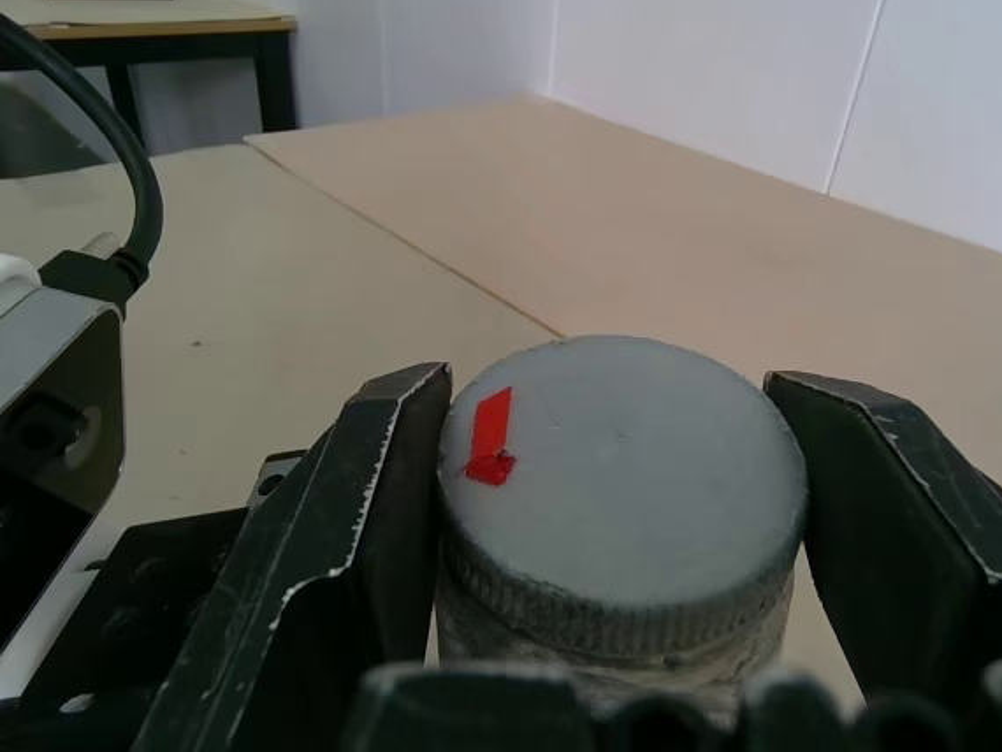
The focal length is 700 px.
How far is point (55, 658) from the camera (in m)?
0.118
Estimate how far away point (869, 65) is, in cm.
62.6
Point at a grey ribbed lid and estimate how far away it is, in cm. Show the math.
Pixel: (638, 533)
Endpoints: (443, 495), (805, 495)
Size in the image = 805 - 443 = 362 px
Actual size ~ 4.2 cm
Distance = focal length * actual size / size in the image = 700 * 4.2 / 362 = 8.1 cm
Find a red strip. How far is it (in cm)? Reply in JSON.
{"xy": [489, 462], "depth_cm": 8.2}
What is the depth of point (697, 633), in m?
0.071
